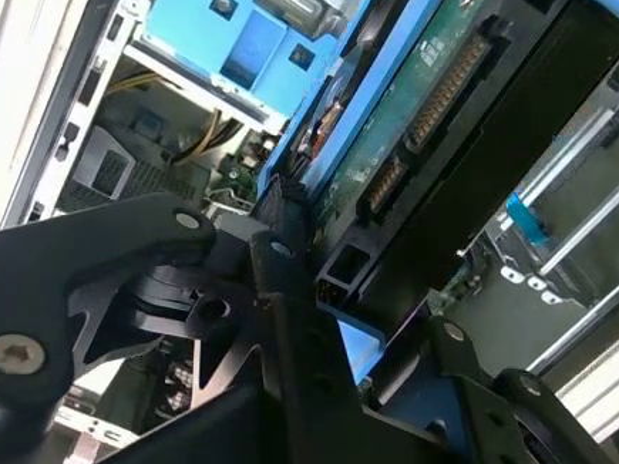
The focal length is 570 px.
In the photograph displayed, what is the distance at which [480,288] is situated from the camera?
1.658 feet

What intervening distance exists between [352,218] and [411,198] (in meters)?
0.013

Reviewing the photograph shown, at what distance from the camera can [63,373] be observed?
0.220 feet

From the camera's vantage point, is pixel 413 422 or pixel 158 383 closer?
pixel 413 422

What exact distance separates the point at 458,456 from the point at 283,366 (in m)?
0.031

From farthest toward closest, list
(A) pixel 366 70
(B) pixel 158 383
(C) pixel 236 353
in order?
(B) pixel 158 383 > (A) pixel 366 70 > (C) pixel 236 353

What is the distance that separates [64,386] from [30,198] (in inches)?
10.88

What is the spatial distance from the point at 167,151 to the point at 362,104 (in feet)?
1.128

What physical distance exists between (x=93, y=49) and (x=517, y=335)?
341mm

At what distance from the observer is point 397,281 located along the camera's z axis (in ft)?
0.400

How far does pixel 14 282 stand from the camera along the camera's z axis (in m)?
0.076

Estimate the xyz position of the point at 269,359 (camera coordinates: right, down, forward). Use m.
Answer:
(-0.006, 0.019, 0.084)

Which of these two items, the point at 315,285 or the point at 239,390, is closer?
the point at 239,390

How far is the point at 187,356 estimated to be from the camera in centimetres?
47.3

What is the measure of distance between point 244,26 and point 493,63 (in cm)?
18.7

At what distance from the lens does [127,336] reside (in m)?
0.103

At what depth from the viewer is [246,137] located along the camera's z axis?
0.457 m

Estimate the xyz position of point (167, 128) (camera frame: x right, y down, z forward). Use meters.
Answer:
(-0.114, -0.083, 0.458)

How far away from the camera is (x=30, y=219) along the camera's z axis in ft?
1.051

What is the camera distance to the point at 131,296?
104mm

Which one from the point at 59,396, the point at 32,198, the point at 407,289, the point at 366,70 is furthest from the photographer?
the point at 32,198

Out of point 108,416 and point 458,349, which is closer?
point 458,349

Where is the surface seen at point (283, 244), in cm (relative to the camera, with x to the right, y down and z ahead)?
(-0.5, 0.3, 12.1)
